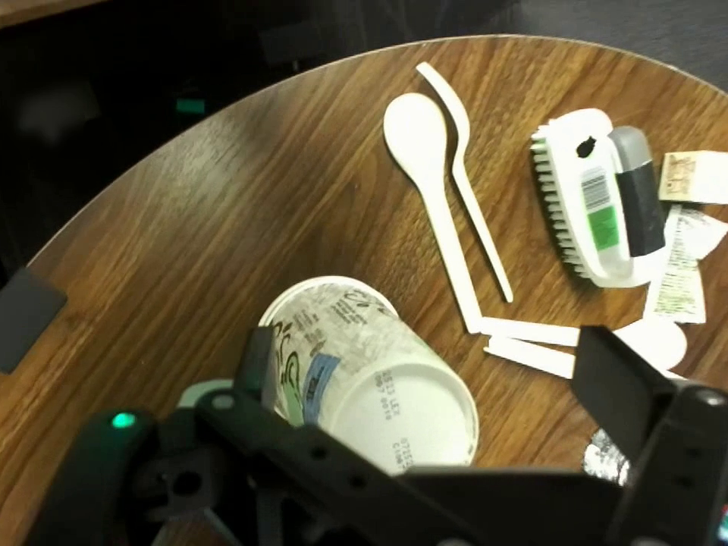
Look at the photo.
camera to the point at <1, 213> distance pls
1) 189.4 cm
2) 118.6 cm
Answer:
2)
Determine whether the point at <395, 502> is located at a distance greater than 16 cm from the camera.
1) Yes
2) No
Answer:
2)
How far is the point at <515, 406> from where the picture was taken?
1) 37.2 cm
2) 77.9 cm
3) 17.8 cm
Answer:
1)
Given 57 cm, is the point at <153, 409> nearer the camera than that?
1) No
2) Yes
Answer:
2)
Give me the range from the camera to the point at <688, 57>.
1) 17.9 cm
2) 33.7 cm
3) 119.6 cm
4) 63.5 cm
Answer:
3)
